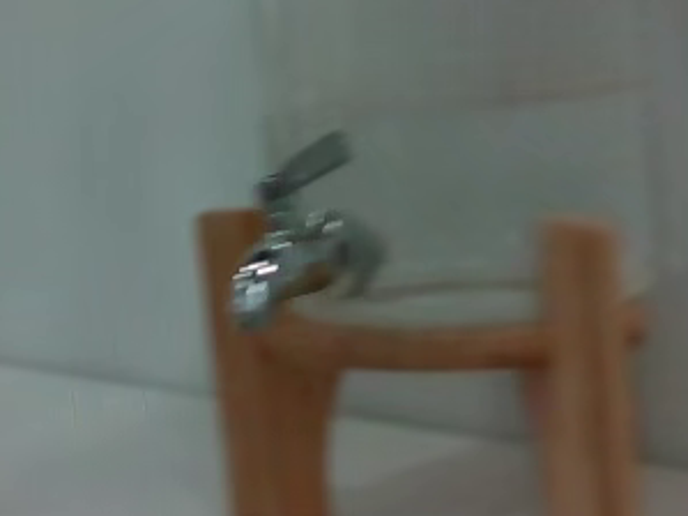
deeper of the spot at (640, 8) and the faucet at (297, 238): the spot at (640, 8)
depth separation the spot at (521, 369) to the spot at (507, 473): 155 mm
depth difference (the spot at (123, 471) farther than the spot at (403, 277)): 205 mm
